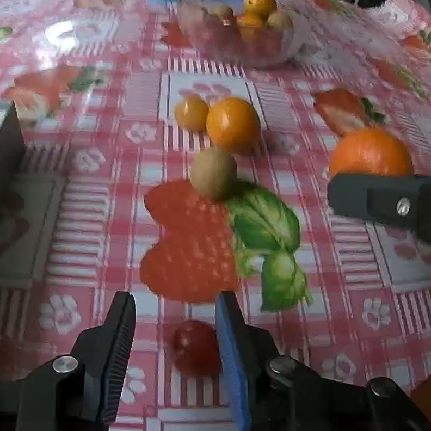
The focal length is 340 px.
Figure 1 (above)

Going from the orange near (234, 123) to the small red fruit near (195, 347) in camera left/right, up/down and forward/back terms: 2.5 centimeters left, 10.6 centimeters down and 5.3 centimeters back.
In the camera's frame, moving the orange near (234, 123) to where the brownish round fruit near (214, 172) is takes 1.3 centimeters left, 3.0 centimeters down and 1.5 centimeters back.
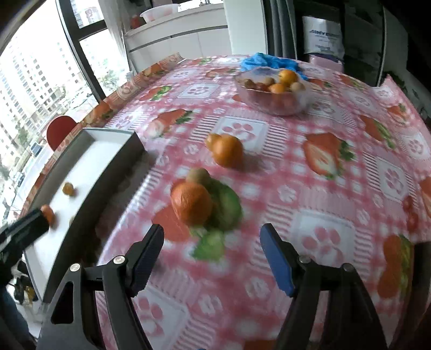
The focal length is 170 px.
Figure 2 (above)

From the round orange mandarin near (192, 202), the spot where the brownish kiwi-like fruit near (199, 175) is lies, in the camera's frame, 0.3 centimeters right, 2.4 centimeters up and 3.0 centimeters forward.
